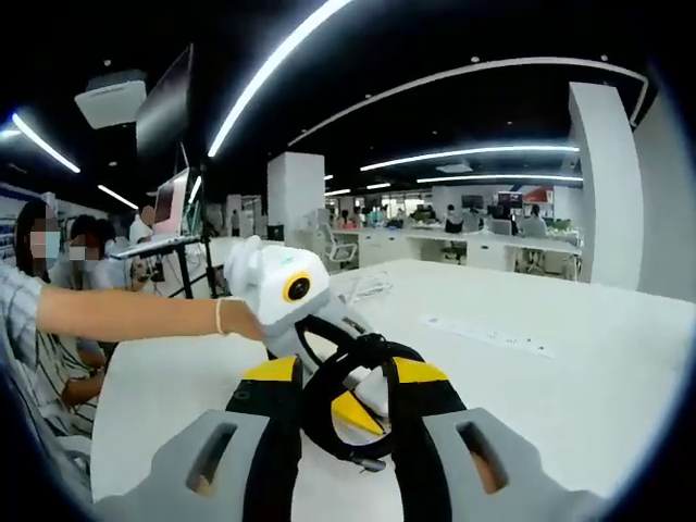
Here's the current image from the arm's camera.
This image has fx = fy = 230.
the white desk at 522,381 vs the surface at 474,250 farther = the surface at 474,250
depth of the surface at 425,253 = 2.9 m
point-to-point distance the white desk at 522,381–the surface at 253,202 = 5.6 m
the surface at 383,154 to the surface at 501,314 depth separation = 4.2 m
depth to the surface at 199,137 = 3.1 m
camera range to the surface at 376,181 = 5.1 m
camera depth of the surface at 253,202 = 5.0 m
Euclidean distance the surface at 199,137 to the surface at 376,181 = 3.9 m
